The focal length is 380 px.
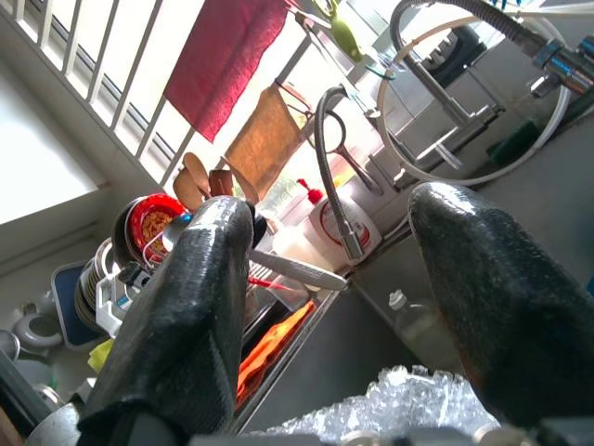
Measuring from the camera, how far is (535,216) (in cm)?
48.9

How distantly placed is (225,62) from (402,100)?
349 mm

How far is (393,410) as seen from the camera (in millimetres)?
166

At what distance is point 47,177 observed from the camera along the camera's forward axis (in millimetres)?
919

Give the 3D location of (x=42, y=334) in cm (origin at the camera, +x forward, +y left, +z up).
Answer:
(92.4, 64.6, -29.3)

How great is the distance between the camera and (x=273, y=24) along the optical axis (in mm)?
626

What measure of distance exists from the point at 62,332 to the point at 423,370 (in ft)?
3.402

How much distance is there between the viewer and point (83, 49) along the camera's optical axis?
3.118 feet

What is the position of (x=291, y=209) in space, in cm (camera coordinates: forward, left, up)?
(75.2, 0.8, 2.1)

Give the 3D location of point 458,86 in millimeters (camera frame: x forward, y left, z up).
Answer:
(514, -231, 188)

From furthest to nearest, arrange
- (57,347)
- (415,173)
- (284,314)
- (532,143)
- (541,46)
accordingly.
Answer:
(57,347) > (284,314) > (415,173) > (532,143) > (541,46)

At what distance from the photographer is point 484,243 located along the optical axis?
0.213 feet

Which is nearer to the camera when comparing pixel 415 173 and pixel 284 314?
pixel 415 173

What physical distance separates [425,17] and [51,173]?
36.52 inches

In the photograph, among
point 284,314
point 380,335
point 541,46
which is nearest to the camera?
point 541,46

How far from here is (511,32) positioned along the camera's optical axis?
31.8 cm

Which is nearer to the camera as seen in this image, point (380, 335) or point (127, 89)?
point (380, 335)

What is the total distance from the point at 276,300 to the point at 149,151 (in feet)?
1.655

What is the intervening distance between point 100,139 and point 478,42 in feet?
2.916

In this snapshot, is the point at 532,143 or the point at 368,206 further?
the point at 368,206

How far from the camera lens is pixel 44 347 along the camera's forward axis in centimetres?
90.6

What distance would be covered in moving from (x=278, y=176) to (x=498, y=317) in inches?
28.93

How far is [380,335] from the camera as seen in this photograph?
2.100 ft
